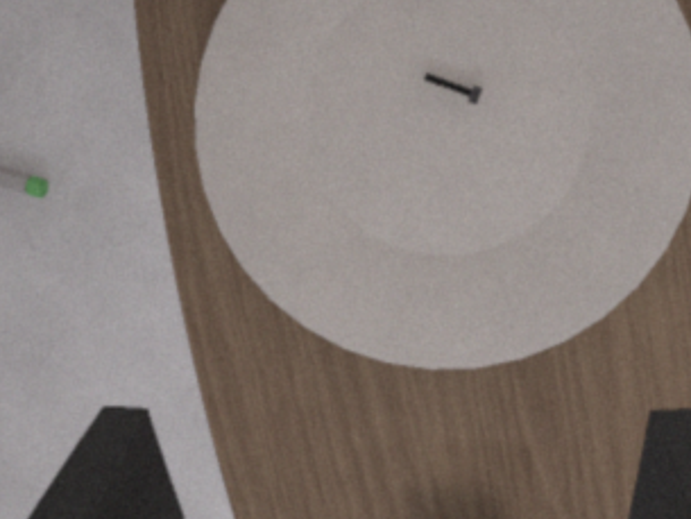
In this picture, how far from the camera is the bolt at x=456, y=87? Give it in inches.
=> It's roughly 11.1 in from the lens.
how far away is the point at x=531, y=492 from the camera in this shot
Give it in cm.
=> Roughly 29.6 cm from the viewpoint.
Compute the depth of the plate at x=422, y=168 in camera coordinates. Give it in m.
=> 0.293 m or so.
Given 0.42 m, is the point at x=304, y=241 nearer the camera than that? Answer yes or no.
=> Yes
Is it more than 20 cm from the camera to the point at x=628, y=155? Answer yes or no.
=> Yes
